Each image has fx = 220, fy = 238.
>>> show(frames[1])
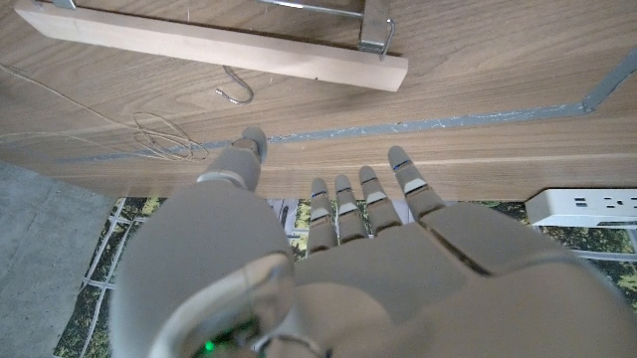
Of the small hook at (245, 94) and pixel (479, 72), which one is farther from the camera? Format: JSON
{"answer": "small hook at (245, 94)"}
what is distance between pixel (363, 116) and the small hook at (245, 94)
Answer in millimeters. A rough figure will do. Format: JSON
{"answer_mm": 154}
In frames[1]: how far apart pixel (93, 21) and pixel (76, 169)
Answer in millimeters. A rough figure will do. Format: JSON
{"answer_mm": 641}
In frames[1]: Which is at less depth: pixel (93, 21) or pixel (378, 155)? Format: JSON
{"answer": "pixel (93, 21)"}
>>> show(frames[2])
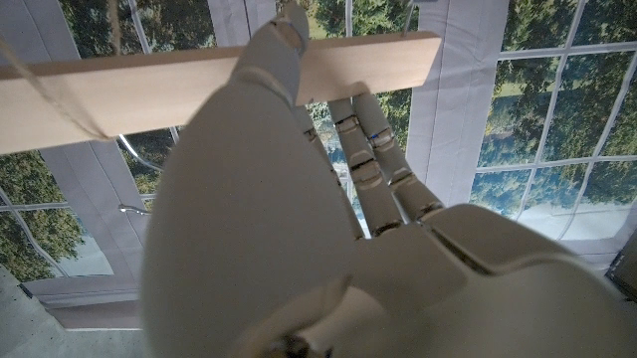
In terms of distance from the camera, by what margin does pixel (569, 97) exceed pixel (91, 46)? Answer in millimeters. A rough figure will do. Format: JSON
{"answer_mm": 66}
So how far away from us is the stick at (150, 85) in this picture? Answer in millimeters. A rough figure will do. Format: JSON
{"answer_mm": 108}
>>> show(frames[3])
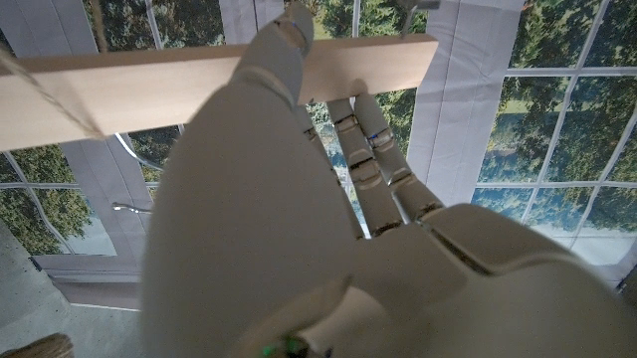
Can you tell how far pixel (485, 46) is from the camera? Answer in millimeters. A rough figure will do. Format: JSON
{"answer_mm": 379}
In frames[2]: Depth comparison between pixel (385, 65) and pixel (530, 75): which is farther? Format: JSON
{"answer": "pixel (530, 75)"}
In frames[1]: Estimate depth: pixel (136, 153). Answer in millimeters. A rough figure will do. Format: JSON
{"answer_mm": 478}
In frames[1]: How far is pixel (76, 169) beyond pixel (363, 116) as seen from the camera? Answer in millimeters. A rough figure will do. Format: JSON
{"answer_mm": 339}
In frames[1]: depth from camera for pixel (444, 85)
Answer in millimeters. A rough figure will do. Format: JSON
{"answer_mm": 230}
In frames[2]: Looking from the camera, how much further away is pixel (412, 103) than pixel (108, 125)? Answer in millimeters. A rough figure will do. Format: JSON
{"answer_mm": 303}
